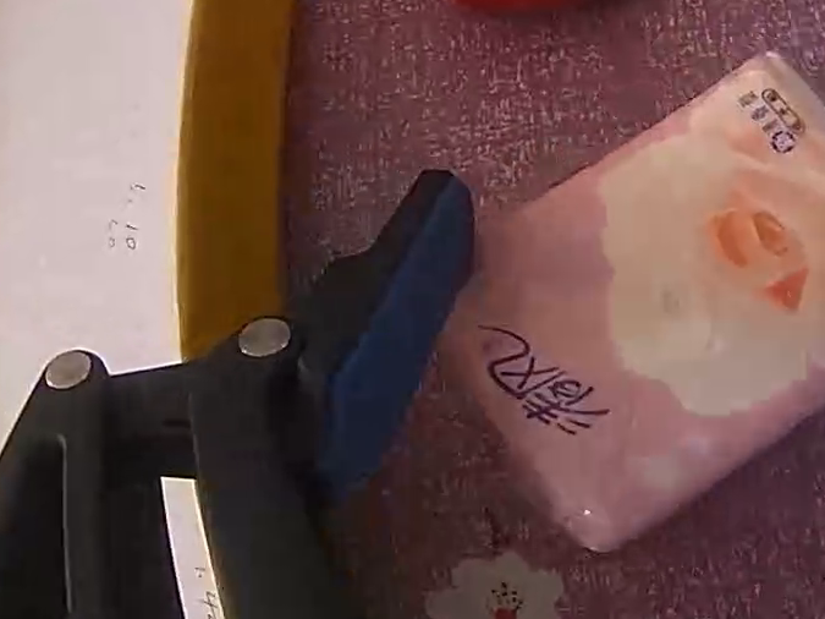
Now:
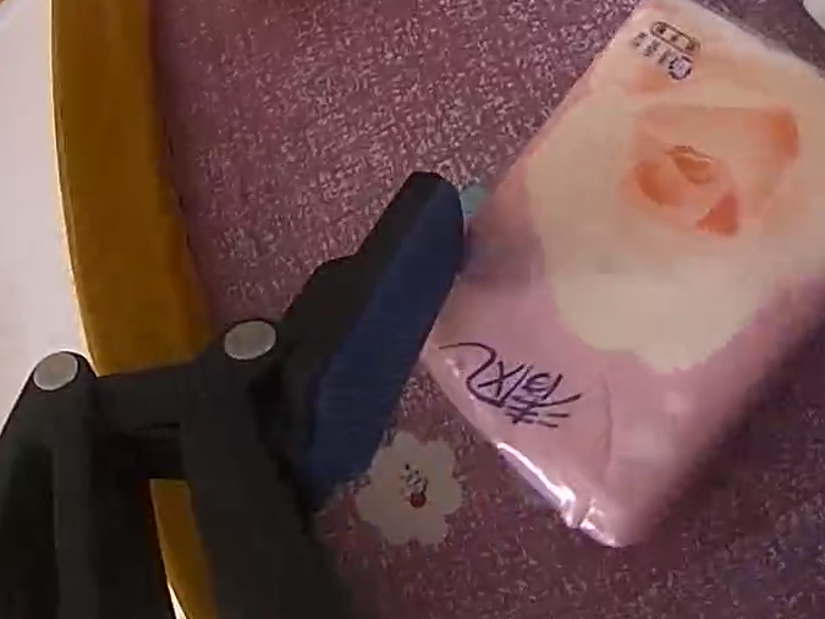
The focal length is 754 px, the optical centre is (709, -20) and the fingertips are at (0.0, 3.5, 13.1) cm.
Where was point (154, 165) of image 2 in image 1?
[274, 152]
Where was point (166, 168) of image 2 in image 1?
[282, 156]
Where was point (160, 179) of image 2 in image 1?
[276, 169]
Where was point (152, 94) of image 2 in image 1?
[285, 63]
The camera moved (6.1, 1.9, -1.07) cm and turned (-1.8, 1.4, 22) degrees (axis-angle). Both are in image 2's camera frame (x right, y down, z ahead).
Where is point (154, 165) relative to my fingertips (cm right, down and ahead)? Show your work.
Same point in image 1: (274, 152)
Lens distortion: too large to triangulate
Depth: about 13.7 cm
Right of the camera: about -13.0 cm
Down from the camera: about 4.3 cm
From the fingertips = (right, down, depth) - fingertips = (-13.0, 4.3, 13.7) - (0.0, 3.5, 13.1) = (-13.0, 0.8, 0.6) cm
Between the fingers? no
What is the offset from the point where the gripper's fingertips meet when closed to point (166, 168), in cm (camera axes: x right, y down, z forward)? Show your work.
Same point in image 1: (282, 156)
Lens distortion: too large to triangulate
Depth: about 14.3 cm
Right of the camera: about -13.1 cm
Down from the camera: about 4.5 cm
From the fingertips = (right, down, depth) - fingertips = (-13.1, 4.5, 14.3) - (0.0, 3.5, 13.1) = (-13.1, 1.0, 1.2) cm
Between the fingers? no
